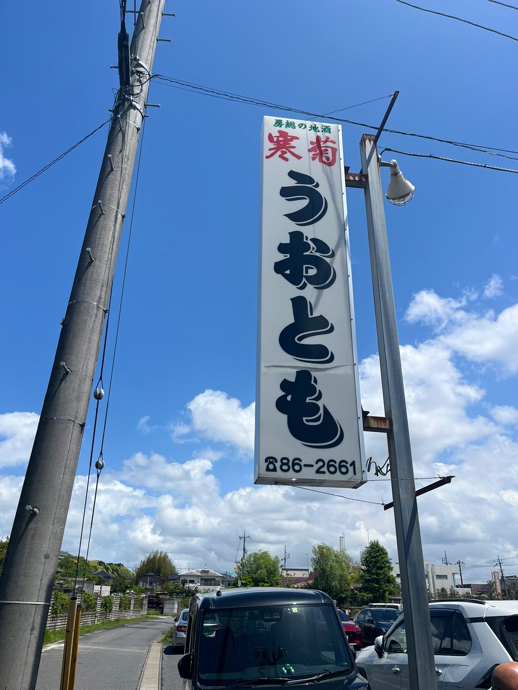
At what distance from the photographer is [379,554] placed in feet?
162

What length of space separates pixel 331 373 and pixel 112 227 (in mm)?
2546

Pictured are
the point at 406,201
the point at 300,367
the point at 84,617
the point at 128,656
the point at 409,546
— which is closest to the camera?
the point at 409,546

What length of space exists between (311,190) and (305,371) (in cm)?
229

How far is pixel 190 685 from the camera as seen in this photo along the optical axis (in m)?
4.54

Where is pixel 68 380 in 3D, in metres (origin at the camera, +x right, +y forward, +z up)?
(-1.53, 4.19, -0.29)

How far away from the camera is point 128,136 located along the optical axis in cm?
566

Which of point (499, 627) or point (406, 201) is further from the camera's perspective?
point (406, 201)

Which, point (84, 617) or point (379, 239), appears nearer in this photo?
point (379, 239)

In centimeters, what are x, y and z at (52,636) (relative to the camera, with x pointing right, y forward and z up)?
(-730, 1834, -1028)

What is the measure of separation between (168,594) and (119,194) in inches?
2791

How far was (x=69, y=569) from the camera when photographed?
6838 centimetres

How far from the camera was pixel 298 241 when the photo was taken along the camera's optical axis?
5.67 m

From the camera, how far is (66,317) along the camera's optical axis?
4531 mm

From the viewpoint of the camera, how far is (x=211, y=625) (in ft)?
15.8

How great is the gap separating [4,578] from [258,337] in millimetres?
2929

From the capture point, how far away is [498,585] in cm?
6378

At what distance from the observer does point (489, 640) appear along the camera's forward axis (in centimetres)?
479

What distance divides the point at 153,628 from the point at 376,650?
28542 millimetres

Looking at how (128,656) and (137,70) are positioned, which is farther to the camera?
(128,656)

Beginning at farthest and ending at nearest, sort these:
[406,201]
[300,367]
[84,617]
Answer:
[84,617] > [406,201] > [300,367]

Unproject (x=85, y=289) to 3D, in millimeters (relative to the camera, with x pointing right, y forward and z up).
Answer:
(-1540, 4617, 493)

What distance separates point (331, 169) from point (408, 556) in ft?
14.1
